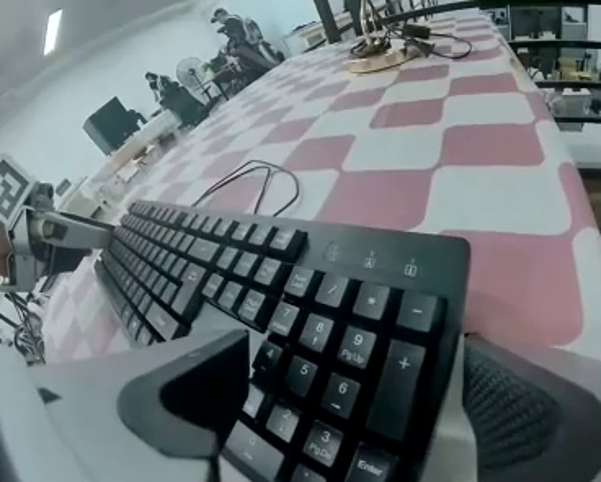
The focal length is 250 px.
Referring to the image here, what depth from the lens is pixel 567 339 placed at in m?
0.070

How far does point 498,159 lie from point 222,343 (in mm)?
216

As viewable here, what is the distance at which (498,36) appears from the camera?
291 mm

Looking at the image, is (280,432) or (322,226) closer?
(280,432)

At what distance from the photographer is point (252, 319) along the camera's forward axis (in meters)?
0.125

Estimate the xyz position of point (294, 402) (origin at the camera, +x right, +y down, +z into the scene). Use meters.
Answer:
(-0.005, 0.071, 0.101)

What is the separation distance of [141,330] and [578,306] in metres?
0.267

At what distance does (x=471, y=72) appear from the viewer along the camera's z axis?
0.243m

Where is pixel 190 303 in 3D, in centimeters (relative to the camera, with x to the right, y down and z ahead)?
(-6.9, 3.9, 15.3)

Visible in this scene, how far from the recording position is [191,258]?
0.169 meters

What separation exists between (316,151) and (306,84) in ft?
1.115

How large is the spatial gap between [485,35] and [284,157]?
1.668 ft

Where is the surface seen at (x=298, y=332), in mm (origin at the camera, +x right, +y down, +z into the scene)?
(-2, 43, 114)

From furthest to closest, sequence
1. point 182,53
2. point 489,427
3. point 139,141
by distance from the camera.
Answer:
point 182,53 > point 139,141 > point 489,427

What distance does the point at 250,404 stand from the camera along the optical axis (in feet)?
0.362

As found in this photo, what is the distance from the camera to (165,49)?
4757 millimetres

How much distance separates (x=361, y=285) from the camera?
0.108 metres

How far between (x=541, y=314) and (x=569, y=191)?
3.70 inches

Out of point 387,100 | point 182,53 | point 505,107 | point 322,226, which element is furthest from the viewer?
point 182,53

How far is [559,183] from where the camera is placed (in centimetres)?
10.8

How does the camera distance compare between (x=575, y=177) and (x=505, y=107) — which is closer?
(x=575, y=177)

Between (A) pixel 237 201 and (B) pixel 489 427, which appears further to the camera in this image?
(A) pixel 237 201

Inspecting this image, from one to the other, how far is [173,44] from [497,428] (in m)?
7.460
